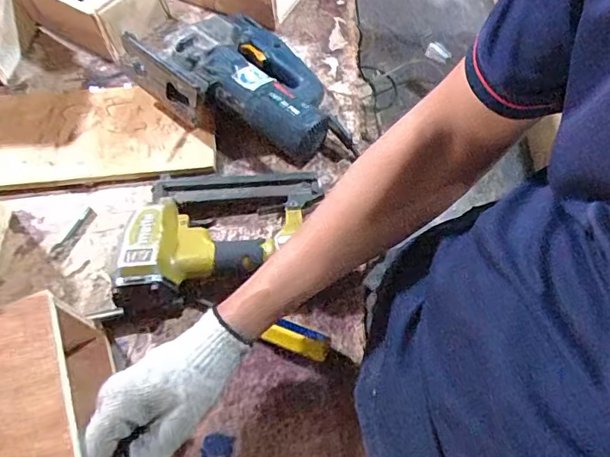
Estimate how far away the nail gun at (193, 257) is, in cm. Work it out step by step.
Opposite edges: (110, 278), (318, 178)
True size ~ 24.7 cm
Size in pixels = sqrt((318 - 110)**2 + (278 - 178)**2) = 231 px
Focal length ~ 490 px
Distance from the camera = focal length * true size / size in pixels = 490 * 24.7 / 231 = 52.4 cm
